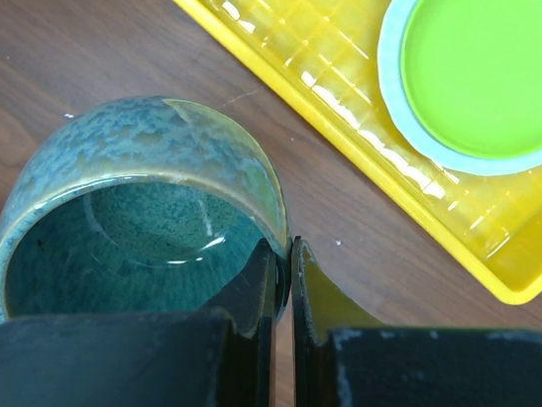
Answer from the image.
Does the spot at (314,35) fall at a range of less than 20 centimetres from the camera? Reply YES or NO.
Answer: NO.
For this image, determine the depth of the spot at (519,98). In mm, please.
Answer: 286 millimetres.
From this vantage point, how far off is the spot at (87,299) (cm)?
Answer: 15.8 centimetres.
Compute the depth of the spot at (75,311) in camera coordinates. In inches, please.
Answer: 6.0 inches.
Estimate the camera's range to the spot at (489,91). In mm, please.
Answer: 288 millimetres.
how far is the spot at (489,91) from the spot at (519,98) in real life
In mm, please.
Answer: 23 millimetres.
